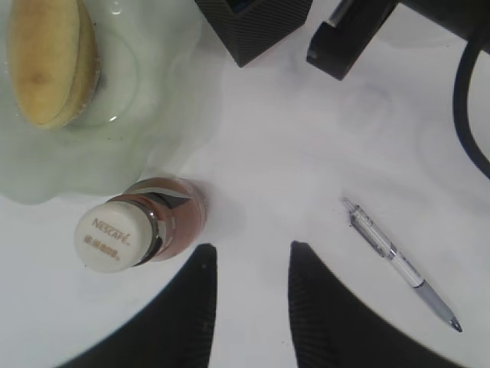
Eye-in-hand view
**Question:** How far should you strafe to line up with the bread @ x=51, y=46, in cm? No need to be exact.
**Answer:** 14 cm to the left.

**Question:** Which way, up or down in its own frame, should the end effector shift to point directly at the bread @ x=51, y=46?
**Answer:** Up.

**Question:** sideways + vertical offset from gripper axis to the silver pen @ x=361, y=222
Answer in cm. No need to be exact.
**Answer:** 10 cm to the right and 8 cm down.

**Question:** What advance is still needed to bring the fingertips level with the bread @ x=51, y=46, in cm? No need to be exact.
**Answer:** About 18 cm.

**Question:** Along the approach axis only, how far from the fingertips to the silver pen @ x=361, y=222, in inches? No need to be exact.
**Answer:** About 7 in.

